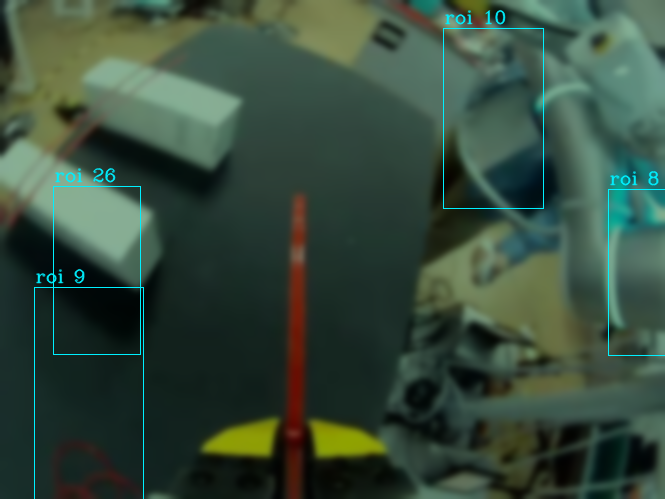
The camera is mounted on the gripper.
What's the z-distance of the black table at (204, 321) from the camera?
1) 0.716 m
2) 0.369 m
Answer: 2
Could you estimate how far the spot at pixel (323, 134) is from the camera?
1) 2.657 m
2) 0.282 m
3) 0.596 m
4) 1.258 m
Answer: 3
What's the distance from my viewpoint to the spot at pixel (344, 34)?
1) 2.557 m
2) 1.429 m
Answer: 1
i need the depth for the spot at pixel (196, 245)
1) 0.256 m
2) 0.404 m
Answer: 2
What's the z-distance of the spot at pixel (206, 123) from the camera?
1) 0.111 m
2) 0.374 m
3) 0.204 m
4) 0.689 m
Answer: 2
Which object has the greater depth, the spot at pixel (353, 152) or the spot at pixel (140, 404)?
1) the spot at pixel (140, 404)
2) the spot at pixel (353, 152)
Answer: 2
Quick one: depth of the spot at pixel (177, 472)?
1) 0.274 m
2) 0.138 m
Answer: 1
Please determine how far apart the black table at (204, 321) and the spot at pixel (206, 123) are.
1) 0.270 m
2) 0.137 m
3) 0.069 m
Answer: 1
